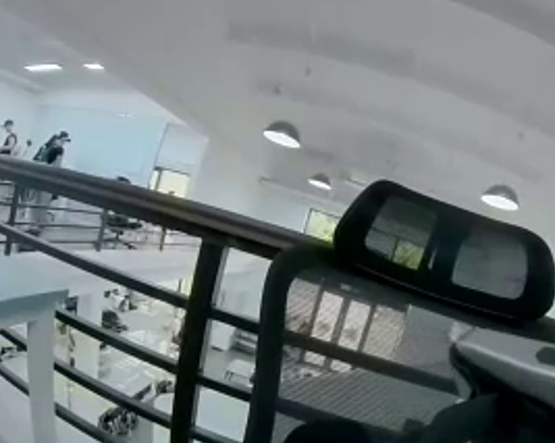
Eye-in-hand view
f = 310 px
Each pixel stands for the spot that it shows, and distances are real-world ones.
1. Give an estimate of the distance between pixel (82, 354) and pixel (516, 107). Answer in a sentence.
The distance is about 6.57 m.
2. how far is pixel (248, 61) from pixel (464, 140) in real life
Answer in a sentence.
The distance is about 3.24 m.
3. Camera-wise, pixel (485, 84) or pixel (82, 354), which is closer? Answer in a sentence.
Pixel (485, 84) is closest.
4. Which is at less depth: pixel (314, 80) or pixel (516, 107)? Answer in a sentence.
Pixel (516, 107) is nearer the lens.
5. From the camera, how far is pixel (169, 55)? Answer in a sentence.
Its depth is about 4.37 m.
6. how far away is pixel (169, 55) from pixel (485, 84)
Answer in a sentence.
They're about 4.07 m apart.
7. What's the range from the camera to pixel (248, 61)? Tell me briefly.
Roughly 4.44 m.
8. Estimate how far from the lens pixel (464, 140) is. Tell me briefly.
Depth: 4.15 m.
